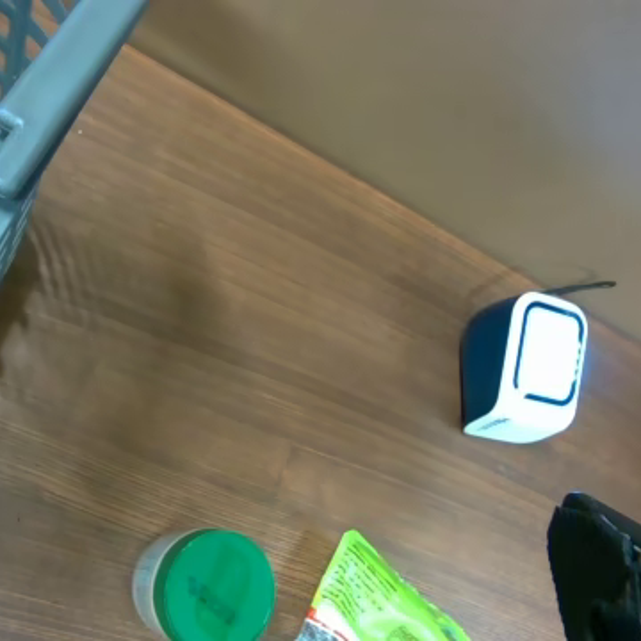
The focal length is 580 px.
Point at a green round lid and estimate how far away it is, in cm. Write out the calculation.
Position in the image: (214, 588)
Edges: (155, 585), (275, 585)
Size in pixels = 275 - 155 = 120 px
True size ≈ 6.8 cm
Depth = focal length × true size / size in pixels = 580 × 6.8 / 120 = 32.9 cm
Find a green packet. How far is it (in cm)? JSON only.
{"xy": [367, 606], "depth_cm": 41.4}
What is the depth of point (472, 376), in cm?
52.6
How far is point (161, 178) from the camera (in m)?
0.490
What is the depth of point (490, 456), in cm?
53.0
